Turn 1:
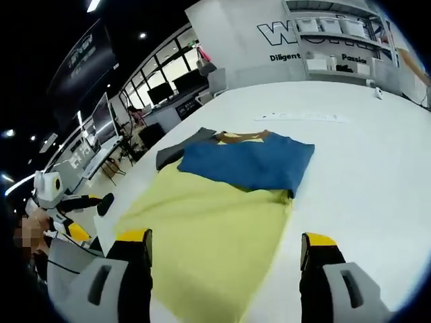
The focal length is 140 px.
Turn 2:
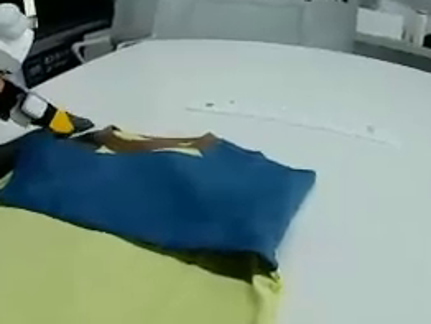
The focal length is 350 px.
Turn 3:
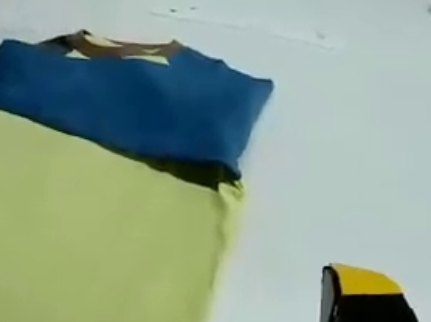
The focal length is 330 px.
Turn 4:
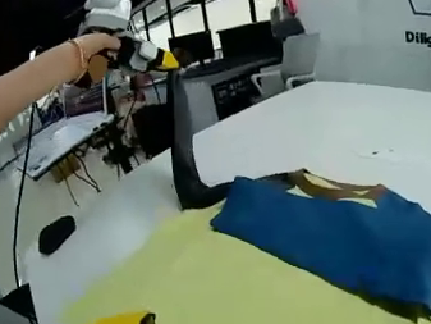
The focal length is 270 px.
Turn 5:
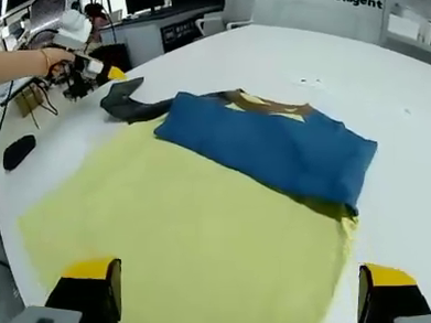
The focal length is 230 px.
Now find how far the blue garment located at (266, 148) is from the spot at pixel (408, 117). 30.4 centimetres
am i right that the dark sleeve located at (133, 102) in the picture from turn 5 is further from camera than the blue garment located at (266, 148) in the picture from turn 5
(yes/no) Yes
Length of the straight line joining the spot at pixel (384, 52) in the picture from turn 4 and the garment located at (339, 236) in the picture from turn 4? 98.3 centimetres
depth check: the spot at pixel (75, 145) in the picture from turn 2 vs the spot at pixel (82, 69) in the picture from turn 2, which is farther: The spot at pixel (82, 69) in the picture from turn 2
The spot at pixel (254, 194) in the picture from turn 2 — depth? 28.7 centimetres
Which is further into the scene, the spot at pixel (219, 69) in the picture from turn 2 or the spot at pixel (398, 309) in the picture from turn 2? The spot at pixel (219, 69) in the picture from turn 2
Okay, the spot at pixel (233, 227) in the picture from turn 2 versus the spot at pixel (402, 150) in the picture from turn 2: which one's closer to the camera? The spot at pixel (233, 227) in the picture from turn 2
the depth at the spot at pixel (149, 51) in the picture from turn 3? 36.1 centimetres
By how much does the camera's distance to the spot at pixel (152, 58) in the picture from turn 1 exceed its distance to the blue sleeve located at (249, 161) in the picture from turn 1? 271.3 centimetres
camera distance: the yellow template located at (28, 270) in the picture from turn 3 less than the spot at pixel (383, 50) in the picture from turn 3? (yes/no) Yes
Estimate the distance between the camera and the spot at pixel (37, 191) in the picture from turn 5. 28.9 centimetres
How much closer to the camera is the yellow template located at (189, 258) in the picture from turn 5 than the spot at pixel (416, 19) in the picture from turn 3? 37.6 centimetres
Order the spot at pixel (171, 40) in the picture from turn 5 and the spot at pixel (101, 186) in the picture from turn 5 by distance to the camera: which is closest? The spot at pixel (101, 186) in the picture from turn 5
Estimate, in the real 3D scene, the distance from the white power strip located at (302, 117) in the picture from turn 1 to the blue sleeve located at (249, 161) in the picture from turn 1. 24.1 centimetres
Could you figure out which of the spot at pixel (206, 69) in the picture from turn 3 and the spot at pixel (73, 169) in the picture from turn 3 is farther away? The spot at pixel (206, 69) in the picture from turn 3
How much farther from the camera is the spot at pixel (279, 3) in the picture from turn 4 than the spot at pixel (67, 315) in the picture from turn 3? 213.4 centimetres
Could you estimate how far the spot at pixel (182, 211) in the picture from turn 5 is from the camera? 23.7 centimetres
